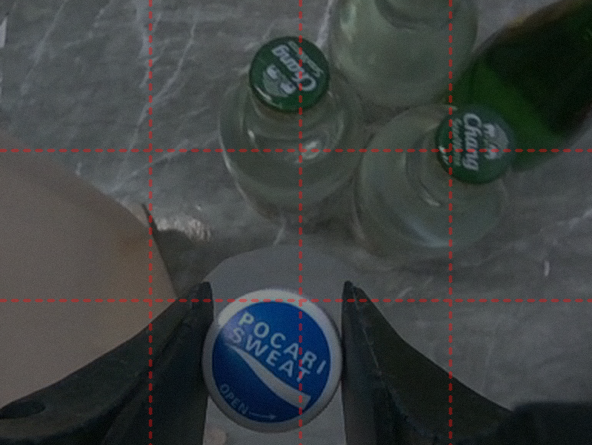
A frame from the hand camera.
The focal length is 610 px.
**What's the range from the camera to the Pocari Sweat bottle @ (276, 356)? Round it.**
approximately 13 centimeters

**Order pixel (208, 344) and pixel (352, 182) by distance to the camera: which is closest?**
pixel (208, 344)

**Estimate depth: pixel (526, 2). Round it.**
approximately 38 centimeters

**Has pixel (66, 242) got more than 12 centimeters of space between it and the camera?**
yes

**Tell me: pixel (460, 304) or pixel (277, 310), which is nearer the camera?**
pixel (277, 310)

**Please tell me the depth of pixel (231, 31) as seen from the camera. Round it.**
approximately 38 centimeters

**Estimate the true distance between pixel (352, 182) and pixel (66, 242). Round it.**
approximately 13 centimeters

